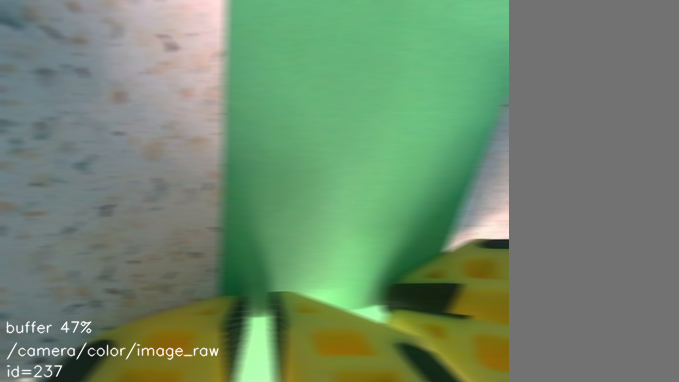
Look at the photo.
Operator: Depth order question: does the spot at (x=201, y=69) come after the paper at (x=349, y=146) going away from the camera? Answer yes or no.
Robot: no
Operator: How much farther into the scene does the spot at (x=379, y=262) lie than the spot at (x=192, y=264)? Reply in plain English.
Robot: Looks like 1.4 inches.
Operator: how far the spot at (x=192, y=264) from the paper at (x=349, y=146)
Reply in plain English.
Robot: Straight line: 2.0 inches.
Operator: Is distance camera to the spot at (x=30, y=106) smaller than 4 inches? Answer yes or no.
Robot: yes
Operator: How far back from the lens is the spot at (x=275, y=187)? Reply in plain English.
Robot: Approximately 3.2 inches.
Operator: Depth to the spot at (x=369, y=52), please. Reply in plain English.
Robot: It's roughly 3.1 inches from the lens.
